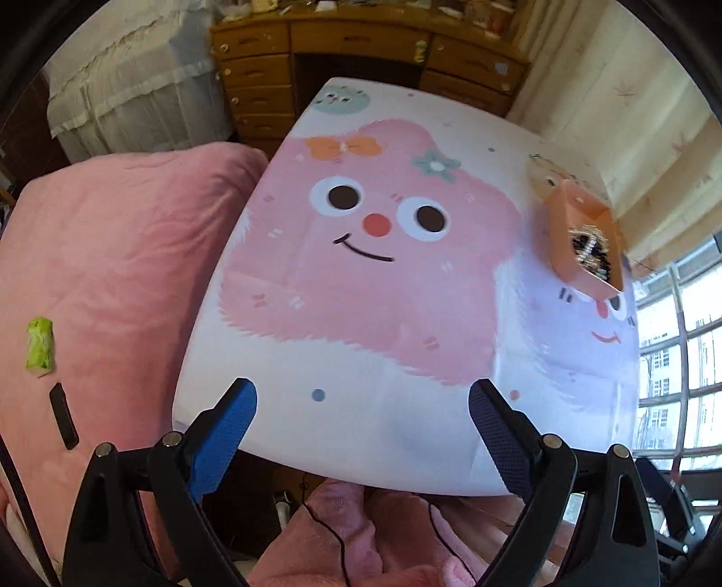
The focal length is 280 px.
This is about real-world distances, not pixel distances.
Q: How far is point [545, 221] from point [191, 330]? Round it.
A: about 0.63 m
Q: How far is point [435, 459] from point [372, 160]? Round it.
A: about 0.38 m
Q: How far is point [400, 477] from point [505, 136]? Round it.
A: about 0.58 m
